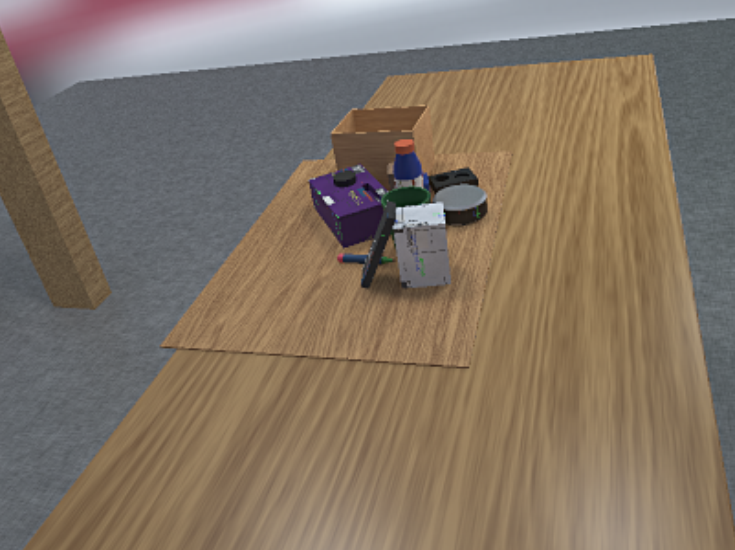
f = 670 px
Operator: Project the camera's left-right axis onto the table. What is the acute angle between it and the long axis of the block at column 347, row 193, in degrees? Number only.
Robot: 70
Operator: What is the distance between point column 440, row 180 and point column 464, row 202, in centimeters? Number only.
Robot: 16
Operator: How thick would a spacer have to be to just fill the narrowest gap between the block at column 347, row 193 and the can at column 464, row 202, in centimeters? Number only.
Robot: 6
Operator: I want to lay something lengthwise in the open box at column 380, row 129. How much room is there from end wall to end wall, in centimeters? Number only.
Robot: 15
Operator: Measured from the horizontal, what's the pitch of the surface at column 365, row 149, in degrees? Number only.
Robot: 90
